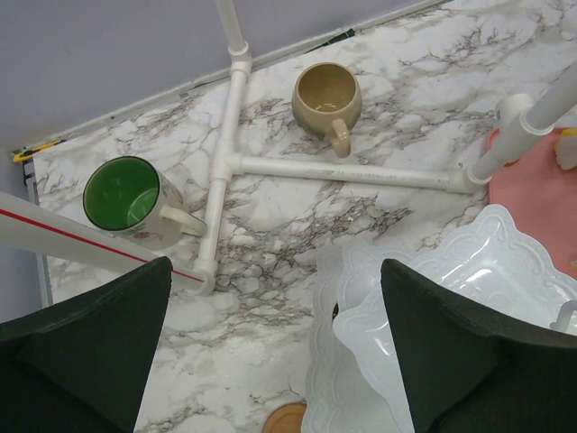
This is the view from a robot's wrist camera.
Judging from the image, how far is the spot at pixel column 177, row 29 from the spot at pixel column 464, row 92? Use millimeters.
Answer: Approximately 456 millimeters.
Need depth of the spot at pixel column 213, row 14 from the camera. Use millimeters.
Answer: Approximately 515 millimeters.
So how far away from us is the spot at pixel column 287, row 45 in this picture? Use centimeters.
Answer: Approximately 62.3 centimeters.
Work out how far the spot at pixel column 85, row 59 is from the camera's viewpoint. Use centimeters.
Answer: Approximately 51.3 centimeters.
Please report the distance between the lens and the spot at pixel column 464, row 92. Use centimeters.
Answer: Approximately 56.2 centimeters.
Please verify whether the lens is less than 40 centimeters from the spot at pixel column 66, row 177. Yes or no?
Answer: No.
